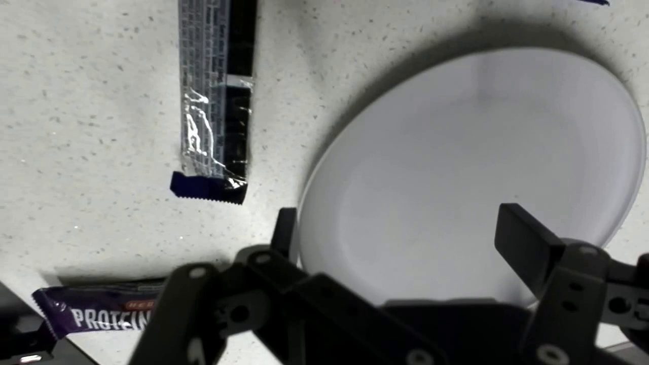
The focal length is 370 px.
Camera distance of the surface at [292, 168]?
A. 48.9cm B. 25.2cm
B
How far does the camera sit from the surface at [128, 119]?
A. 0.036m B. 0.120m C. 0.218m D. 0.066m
C
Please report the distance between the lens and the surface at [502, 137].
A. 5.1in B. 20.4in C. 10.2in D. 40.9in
C
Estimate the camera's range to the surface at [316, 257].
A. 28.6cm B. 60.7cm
A
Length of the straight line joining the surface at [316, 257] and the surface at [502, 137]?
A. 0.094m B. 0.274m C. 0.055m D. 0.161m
D
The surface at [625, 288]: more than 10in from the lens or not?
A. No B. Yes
A
